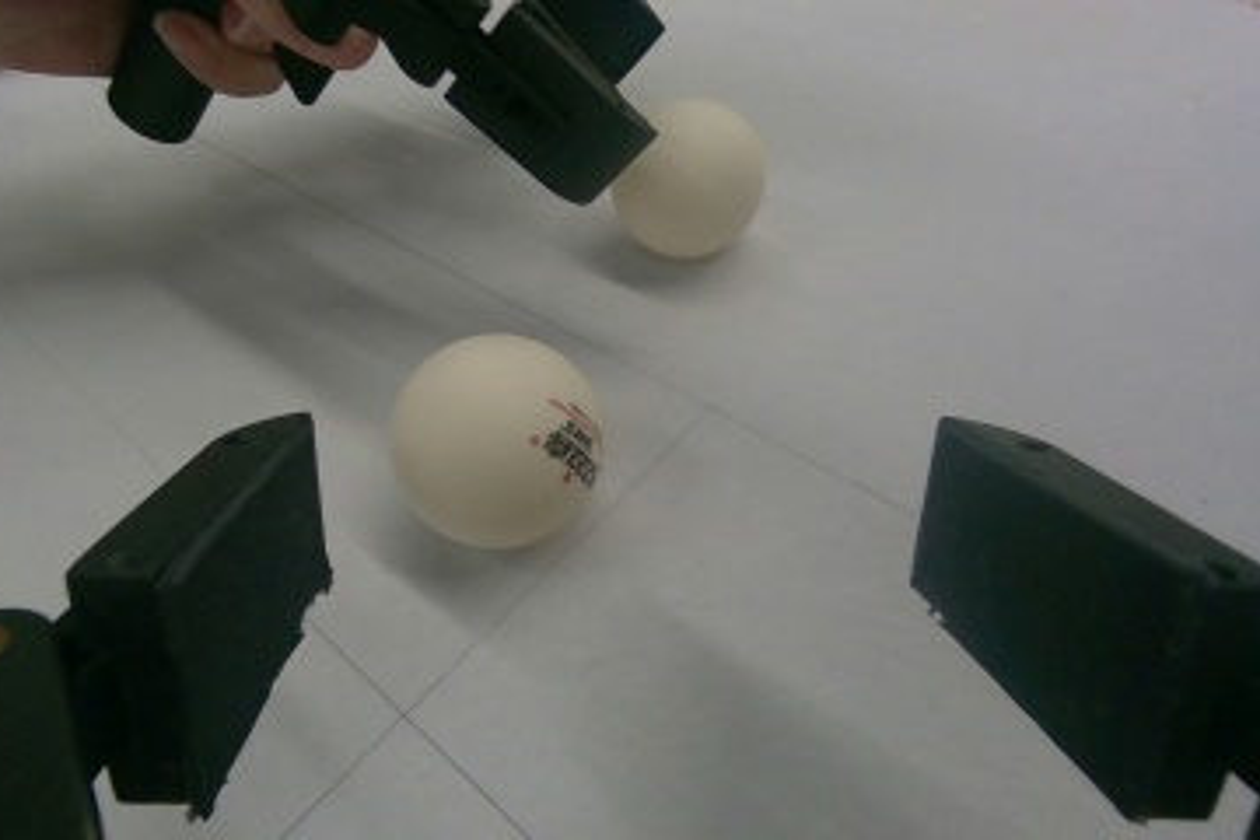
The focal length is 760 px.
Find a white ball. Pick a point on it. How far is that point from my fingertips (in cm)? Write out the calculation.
Where the fingertips would meet: at (608, 463), depth ≈ 11.2 cm
White ball: at (495, 432), depth ≈ 12.7 cm
Forward = object depth - fingertip depth = 12.7 - 11.2 = 1.5 cm
Right of the fingertips ≈ -1.8 cm
Down from the fingertips ≈ -0.4 cm
Total distance = sqrt(forward^2 + right^2 + down^2) = sqrt(1.5^2 + (-1.8)^2 + (-0.4)^2) = 2.4 cm
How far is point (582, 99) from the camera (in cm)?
15.2
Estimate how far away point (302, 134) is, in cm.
28.0
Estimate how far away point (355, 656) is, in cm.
14.0
